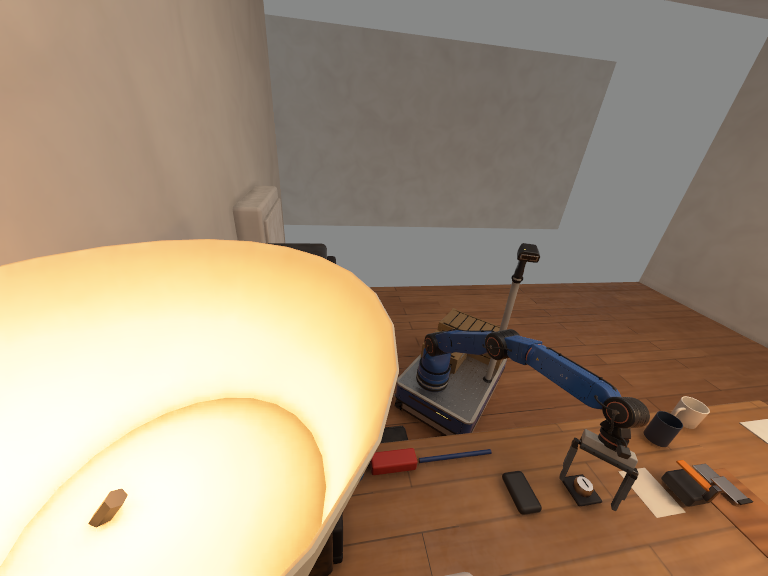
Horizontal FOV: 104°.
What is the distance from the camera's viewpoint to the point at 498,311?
133.43 inches

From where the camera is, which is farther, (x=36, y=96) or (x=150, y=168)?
(x=150, y=168)

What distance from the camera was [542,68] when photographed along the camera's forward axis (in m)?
5.091

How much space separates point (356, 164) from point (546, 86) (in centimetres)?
356.4

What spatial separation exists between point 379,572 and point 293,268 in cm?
85.3

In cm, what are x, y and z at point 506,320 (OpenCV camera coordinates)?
(72.4, 19.2, 177.9)

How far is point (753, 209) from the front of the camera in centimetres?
319.6

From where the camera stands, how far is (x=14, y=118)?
447mm

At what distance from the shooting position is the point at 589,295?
3.898m

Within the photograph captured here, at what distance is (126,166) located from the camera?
695 millimetres

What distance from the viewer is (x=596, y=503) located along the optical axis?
36.43 inches

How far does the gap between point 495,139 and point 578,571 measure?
238.49 inches

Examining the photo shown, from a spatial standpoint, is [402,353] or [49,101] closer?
[49,101]

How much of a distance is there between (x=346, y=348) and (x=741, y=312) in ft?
16.338

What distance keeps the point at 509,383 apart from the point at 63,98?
2690mm

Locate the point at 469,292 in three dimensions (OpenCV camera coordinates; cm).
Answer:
(106.3, 5.6, 374.4)

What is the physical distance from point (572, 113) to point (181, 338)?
23.429 ft

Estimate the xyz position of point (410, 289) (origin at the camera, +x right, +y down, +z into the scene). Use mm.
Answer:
(326, 18, 3707)

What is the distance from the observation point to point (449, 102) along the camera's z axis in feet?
16.739

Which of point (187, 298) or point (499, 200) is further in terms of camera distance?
point (499, 200)

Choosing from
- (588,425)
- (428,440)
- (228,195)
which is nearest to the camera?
(428,440)

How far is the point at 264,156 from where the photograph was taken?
224.6 centimetres

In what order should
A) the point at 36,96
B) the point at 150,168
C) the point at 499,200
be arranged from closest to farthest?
the point at 36,96, the point at 150,168, the point at 499,200
